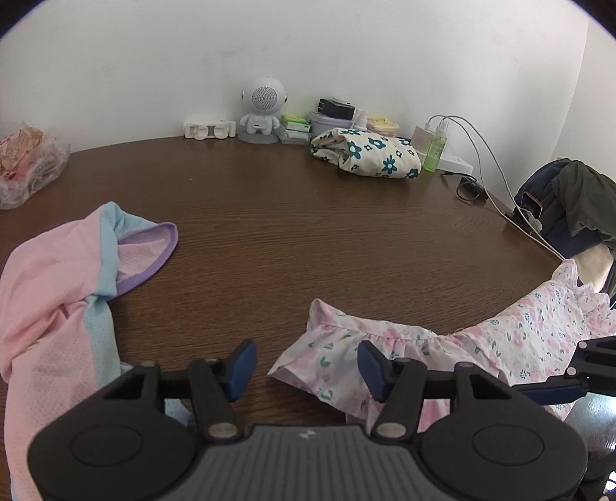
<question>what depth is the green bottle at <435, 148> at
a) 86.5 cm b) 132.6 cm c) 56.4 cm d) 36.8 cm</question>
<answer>c</answer>
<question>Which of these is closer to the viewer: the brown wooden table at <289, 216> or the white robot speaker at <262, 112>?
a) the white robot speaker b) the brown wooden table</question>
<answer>b</answer>
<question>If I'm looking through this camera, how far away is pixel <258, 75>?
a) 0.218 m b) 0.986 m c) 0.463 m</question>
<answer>c</answer>
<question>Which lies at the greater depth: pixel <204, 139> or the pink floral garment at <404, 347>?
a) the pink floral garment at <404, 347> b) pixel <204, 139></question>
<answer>b</answer>
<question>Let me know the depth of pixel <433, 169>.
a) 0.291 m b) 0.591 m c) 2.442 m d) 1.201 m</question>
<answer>b</answer>
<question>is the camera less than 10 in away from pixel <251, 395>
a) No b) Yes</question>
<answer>b</answer>
